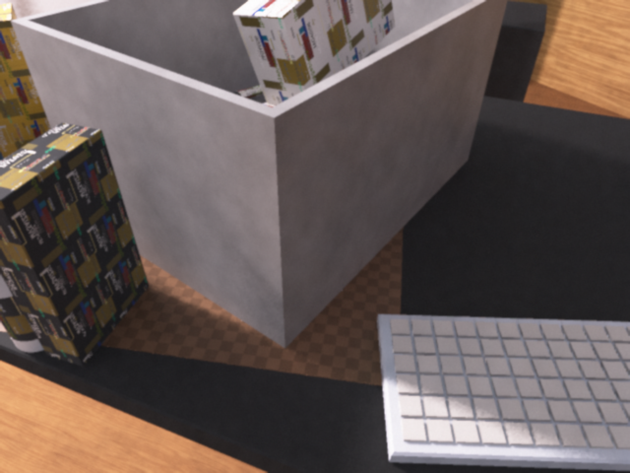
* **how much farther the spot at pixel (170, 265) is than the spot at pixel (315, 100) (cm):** 17
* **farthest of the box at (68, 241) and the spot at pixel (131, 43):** spot at pixel (131, 43)
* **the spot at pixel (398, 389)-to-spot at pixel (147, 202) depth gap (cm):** 7
